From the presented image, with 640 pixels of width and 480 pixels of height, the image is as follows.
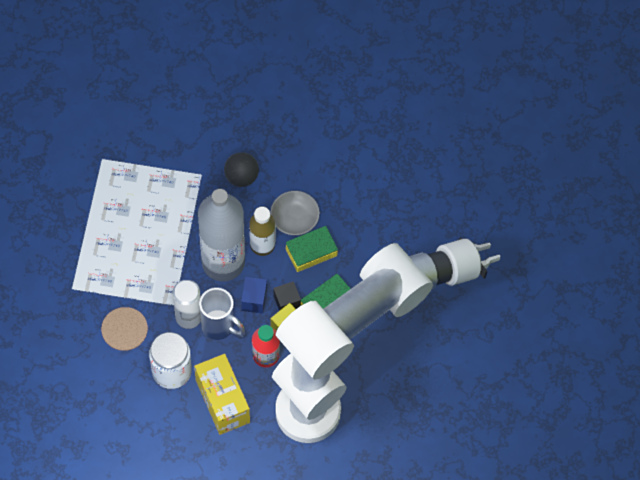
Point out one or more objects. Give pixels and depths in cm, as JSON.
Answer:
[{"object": "block", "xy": [254, 295], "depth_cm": 430.1}]

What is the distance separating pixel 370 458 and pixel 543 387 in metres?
0.38

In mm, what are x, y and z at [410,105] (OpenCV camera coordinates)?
(191, -284, 4540)

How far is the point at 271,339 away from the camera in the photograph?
419.9 cm

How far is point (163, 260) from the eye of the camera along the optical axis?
14.378 ft

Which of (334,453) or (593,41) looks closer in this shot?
(334,453)

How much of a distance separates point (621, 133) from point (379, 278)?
29.09 inches

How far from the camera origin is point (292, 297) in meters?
4.31

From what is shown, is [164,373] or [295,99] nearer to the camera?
[164,373]

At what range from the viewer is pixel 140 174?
4461 millimetres

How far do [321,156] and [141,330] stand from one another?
0.54m

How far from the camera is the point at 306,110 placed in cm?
453.0

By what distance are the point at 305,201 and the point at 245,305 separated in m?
0.27

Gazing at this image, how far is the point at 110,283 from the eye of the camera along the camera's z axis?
4.36 meters

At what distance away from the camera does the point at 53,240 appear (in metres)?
4.40

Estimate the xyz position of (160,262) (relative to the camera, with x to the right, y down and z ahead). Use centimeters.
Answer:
(-32.5, 4.6, 438.0)

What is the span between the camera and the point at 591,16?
463.7 cm
